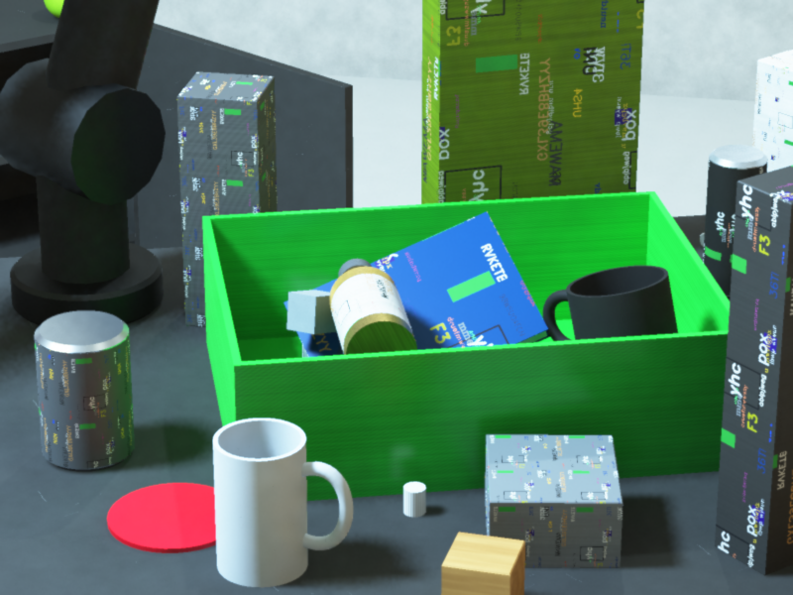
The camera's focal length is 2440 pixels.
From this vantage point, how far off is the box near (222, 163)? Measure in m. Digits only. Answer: 2.11
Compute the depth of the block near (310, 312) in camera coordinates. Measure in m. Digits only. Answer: 1.99
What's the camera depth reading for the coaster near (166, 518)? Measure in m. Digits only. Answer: 1.86
